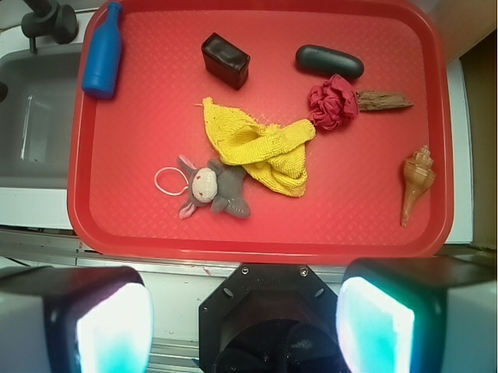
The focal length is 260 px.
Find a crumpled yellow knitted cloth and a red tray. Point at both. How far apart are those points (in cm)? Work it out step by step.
Crumpled yellow knitted cloth: pixel (261, 148), depth ≈ 24.1 cm
Red tray: pixel (257, 226), depth ≈ 28.5 cm
Offset in the image plane ≈ 8.0 cm
Depth offset = 28.5 - 24.1 = 4.4 cm
Straight-line distance = sqrt(offset in the image plane^2 + depth offset^2) = sqrt(8.0^2 + 4.4^2) = 9.1 cm
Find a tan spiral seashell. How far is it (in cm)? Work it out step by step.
Location: (416, 183)
Edge pixels: (404, 186), (430, 187)
Span in pixels = sqrt((430 - 404)^2 + (187 - 186)^2) = 26 px
Real span ≈ 2.6 cm
Depth = focal length * real span / span in pixels = 260 * 2.6 / 26 = 26.0 cm
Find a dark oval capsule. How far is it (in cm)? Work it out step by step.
Location: (329, 61)
Edge pixels: (295, 54), (362, 71)
Span in pixels = sqrt((362 - 295)^2 + (71 - 54)^2) = 69 px
Real span ≈ 7.6 cm
Depth = focal length * real span / span in pixels = 260 * 7.6 / 69 = 28.6 cm
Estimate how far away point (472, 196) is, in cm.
28.6
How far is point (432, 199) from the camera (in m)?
0.282
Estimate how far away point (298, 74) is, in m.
0.295
